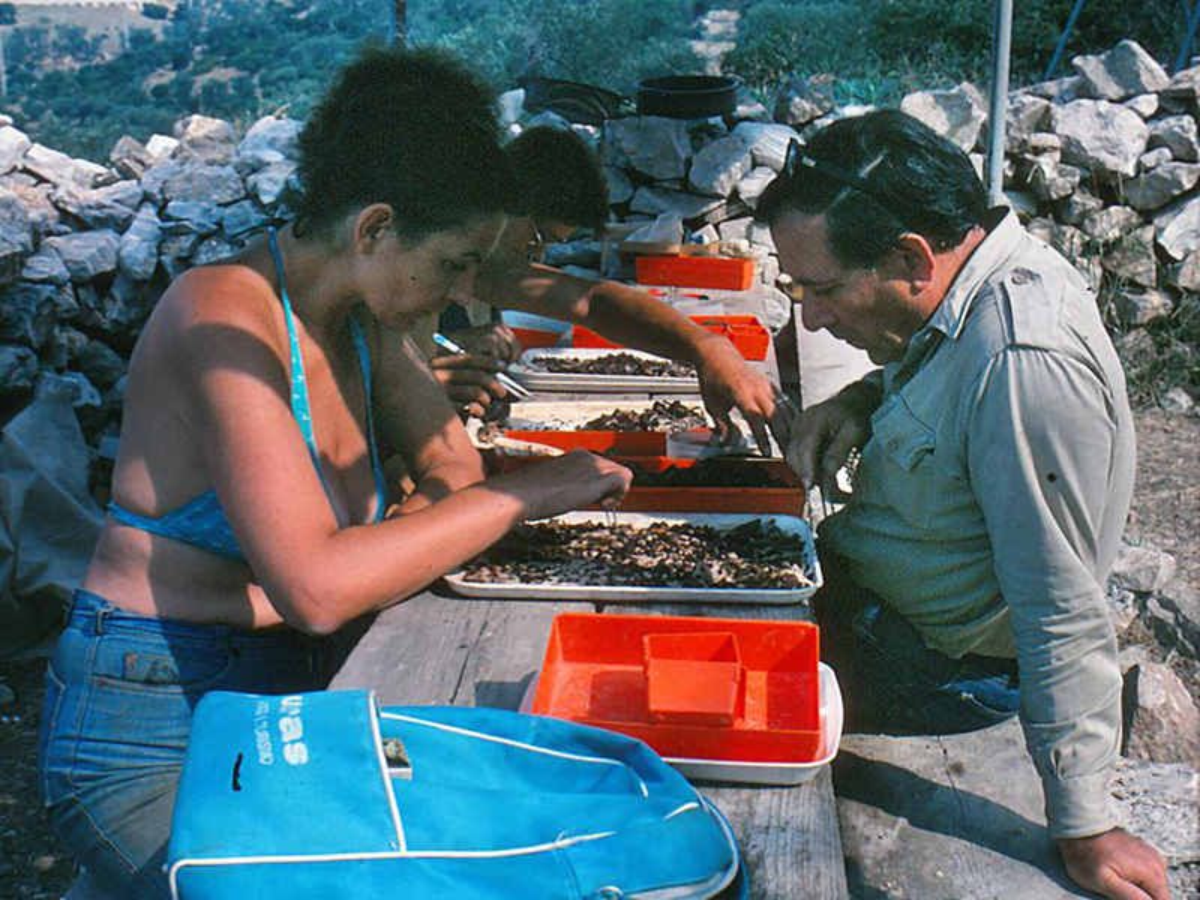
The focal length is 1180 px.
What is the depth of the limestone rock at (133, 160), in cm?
700.4
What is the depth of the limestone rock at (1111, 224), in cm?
740.2
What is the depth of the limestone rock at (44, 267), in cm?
556.2
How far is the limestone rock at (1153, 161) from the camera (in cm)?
744.1
